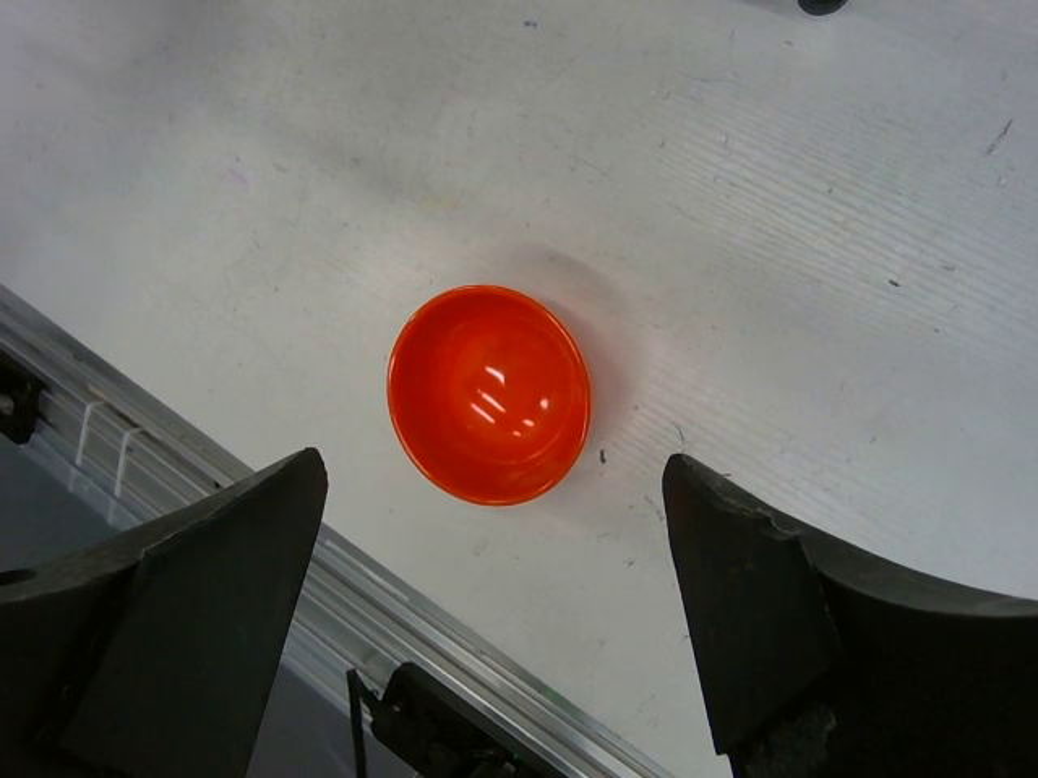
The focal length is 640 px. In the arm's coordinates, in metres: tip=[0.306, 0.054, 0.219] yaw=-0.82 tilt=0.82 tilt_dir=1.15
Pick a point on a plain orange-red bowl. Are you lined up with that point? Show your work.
Plain orange-red bowl: pixel (488, 388)
Going straight down, the gripper lands at: (657, 377)
Offset right in the picture: about -0.085 m
Offset up in the picture: about -0.007 m
Picture right, in the arm's axes = (cos(yaw), sin(yaw)) = (cos(-0.82), sin(-0.82)) = (0.682, -0.731)
Picture up, in the arm's axes = (-sin(yaw), cos(yaw)) = (0.731, 0.682)
Move = offset right * picture right + offset up * picture up = -0.085 * (0.682, -0.731) + (-0.007) * (0.731, 0.682) = (-0.063, 0.057) m
Target = tip + move = (0.306, 0.054) + (-0.063, 0.057) = (0.243, 0.111) m
Length of the move = sqrt((-0.063)^2 + 0.057^2) = 0.085 m
Lined up (within 0.02 m)? 0.085 >= 0.02, so no
